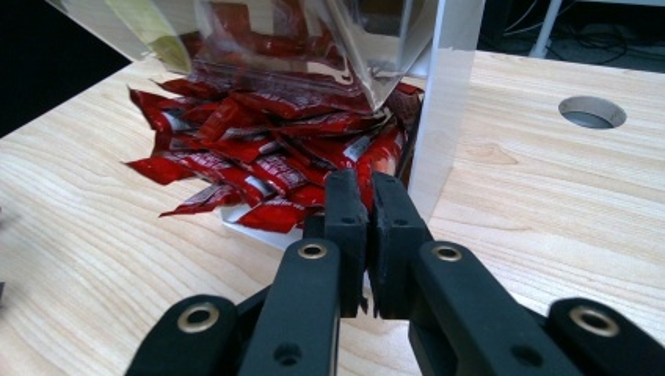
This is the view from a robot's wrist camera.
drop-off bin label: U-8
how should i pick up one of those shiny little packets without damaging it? grip it gently by a sealed edge so you don't squeeze or tear the wrapper.
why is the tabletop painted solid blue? it isn't blue, the tabletop is a light wood-grain color.
What distance is pixel (461, 173) from the camera at, in m? Round it. 0.26
camera to pixel (526, 146) longer than camera to pixel (432, 306)? Answer yes or no. Yes
Would you say the red packets at (259, 157) lies more than 0.06m from where the camera is? Answer yes or no. Yes
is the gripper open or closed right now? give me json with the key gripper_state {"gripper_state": "closed"}
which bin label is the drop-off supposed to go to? the drop-off goes to bin U-8.
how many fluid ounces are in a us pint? there are 16 us fluid ounces in a us pint.
